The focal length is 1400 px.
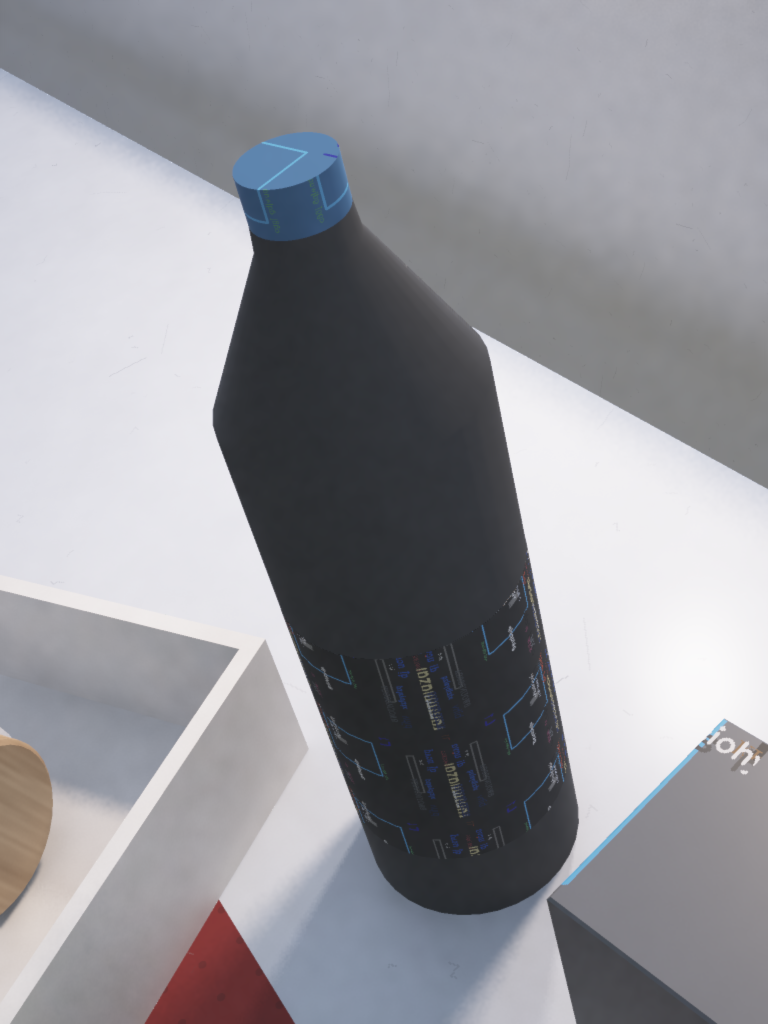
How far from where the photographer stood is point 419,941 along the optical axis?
1.806 ft

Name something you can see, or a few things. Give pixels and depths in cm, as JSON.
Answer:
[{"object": "bottle", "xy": [394, 541], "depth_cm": 41.7}]

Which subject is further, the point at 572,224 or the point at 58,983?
the point at 572,224

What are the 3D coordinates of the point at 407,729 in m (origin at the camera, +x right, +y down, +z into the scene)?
(0.008, 0.074, 0.476)

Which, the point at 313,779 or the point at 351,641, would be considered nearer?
the point at 351,641

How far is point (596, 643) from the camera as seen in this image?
64.3cm

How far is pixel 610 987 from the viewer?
13.32 inches

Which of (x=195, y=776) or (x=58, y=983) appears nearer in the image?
(x=58, y=983)

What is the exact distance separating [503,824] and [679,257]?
1.272 feet

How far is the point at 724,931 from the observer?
0.319 metres

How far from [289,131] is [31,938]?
0.690m

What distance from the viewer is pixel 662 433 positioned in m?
0.738

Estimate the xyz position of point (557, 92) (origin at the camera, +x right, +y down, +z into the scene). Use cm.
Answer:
(9.8, -23.6, 78.9)

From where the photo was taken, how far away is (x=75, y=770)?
648 mm

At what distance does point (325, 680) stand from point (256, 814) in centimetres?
14.7

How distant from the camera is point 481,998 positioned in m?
0.528

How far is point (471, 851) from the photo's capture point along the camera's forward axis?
1.722 feet

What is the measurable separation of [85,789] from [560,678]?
0.221 m
